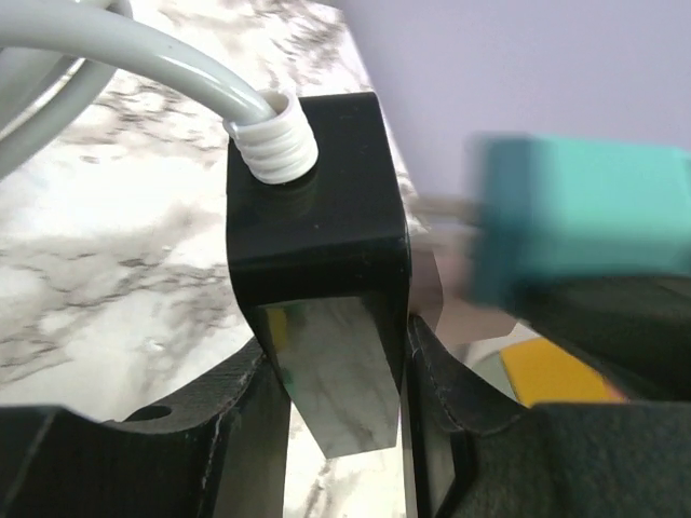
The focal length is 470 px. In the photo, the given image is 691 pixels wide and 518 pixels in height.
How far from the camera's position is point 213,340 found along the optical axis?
0.976 ft

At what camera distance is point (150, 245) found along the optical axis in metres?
0.28

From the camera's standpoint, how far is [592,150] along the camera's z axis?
93mm

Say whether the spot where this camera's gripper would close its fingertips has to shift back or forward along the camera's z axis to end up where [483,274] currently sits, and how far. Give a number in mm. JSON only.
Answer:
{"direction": "back", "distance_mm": 48}

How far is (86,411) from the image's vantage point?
0.23 m

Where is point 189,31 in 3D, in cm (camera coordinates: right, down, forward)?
(-11.7, -17.1, 36.0)

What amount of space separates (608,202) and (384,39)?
2.007 feet

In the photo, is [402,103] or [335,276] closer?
[335,276]

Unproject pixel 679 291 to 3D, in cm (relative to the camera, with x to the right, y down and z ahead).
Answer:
(6.6, 0.7, 8.7)

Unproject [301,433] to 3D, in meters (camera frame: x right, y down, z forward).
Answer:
(-0.031, 0.125, 0.336)

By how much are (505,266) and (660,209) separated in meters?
0.03

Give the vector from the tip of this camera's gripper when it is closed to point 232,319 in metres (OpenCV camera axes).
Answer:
(-0.076, 0.020, 0.166)

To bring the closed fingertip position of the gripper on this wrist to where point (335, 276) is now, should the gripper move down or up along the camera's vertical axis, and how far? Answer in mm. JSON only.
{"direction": "up", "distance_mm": 18}

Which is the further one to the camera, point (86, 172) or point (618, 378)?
point (86, 172)

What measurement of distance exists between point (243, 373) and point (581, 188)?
0.08 m

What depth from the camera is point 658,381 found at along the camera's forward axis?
10.0 cm

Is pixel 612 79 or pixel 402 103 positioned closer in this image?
pixel 612 79

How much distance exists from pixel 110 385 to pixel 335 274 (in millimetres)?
206

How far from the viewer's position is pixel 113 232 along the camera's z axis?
0.27m

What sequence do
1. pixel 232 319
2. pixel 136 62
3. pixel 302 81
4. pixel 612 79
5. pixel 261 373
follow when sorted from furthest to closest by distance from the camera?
pixel 612 79
pixel 302 81
pixel 232 319
pixel 261 373
pixel 136 62

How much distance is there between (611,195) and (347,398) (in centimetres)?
8.5

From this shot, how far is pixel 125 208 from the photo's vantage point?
0.28 m

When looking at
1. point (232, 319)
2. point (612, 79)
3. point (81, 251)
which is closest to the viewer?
point (81, 251)

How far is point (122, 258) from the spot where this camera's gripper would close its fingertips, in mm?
171

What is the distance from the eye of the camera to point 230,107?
7.5cm

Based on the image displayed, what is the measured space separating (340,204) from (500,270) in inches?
1.54

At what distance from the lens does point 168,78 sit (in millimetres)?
73
